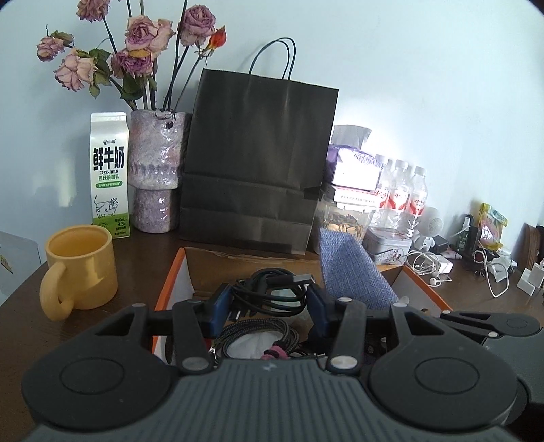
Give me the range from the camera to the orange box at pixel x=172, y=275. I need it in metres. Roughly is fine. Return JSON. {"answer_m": 0.24}
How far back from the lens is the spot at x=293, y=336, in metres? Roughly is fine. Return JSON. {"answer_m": 0.23}
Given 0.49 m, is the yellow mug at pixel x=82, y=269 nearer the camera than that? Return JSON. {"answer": true}
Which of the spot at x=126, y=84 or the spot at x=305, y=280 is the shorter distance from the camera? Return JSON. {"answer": "spot at x=305, y=280"}
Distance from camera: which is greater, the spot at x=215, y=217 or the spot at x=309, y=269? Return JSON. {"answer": "spot at x=215, y=217"}
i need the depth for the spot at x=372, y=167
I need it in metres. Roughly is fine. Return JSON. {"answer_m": 0.44}
